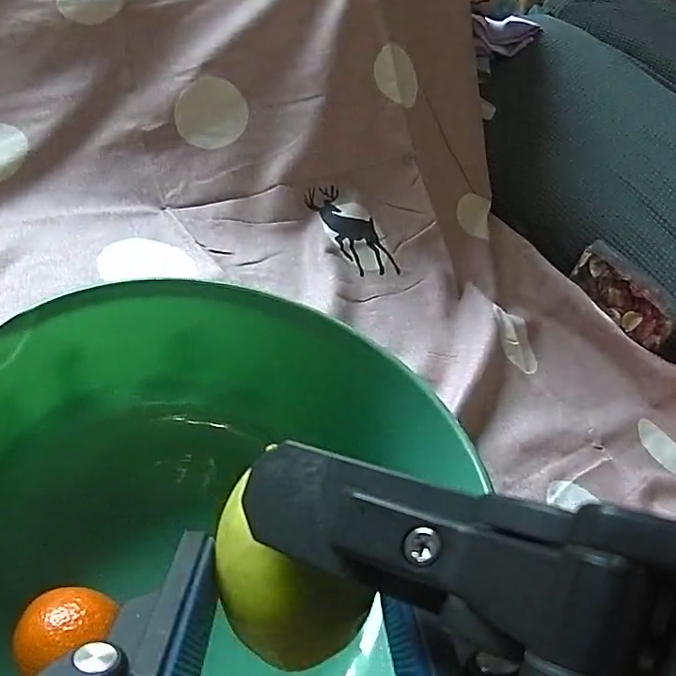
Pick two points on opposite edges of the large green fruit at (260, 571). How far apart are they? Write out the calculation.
Actual span ≈ 3.4 cm
Opposite edges: (217, 528), (340, 651)
Span in the image = √((340 - 217)² + (651 - 528)²) = 174 px
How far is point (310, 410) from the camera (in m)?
0.272
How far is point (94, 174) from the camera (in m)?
0.411
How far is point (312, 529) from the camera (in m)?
0.090
